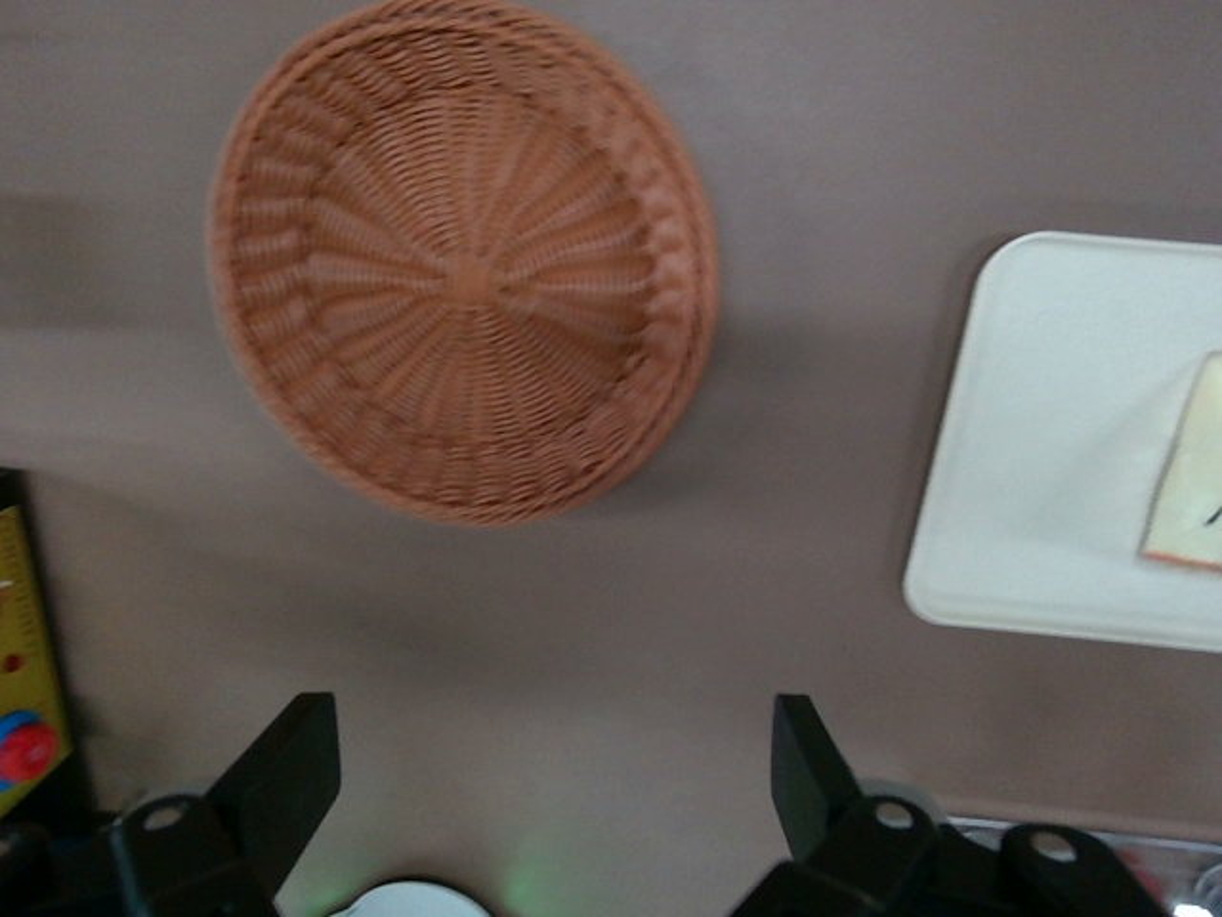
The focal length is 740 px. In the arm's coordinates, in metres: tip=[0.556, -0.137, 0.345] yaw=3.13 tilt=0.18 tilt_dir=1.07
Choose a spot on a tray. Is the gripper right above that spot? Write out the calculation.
Tray: at (1049, 421)
Going straight down, the gripper lands at: (637, 388)
Offset right in the image ≈ 0.264 m
Offset up in the image ≈ -0.026 m
Image right, in the arm's axes = (cos(yaw), sin(yaw)) = (cos(3.13), sin(3.13)) = (-1.000, 0.012)
Image up, in the arm's axes = (-sin(yaw), cos(yaw)) = (-0.012, -1.000)
Move = offset right × image right + offset up × image up = 0.264 × (-1.000, 0.012) + (-0.026) × (-0.012, -1.000) = (-0.264, 0.029) m
Goal = tip + move = (0.556, -0.137) + (-0.264, 0.029) = (0.292, -0.108) m
Length of the move = √((-0.264)² + 0.029²) = 0.266 m
Lined up (within 0.02 m)? 0.266 ≥ 0.02, so no
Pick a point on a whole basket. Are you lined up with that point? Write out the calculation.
Whole basket: at (461, 258)
Going straight down, the gripper lands at: (637, 388)
Offset right in the image ≈ -0.110 m
Offset up in the image ≈ 0.078 m
Image right, in the arm's axes = (cos(yaw), sin(yaw)) = (cos(3.13), sin(3.13)) = (-1.000, 0.012)
Image up, in the arm's axes = (-sin(yaw), cos(yaw)) = (-0.012, -1.000)
Move = offset right × image right + offset up × image up = -0.110 × (-1.000, 0.012) + 0.078 × (-0.012, -1.000) = (0.109, -0.079) m
Goal = tip + move = (0.556, -0.137) + (0.109, -0.079) = (0.665, -0.216) m
Length of the move = √(0.109² + (-0.079)²) = 0.135 m
Lined up (within 0.02 m)? 0.135 ≥ 0.02, so no
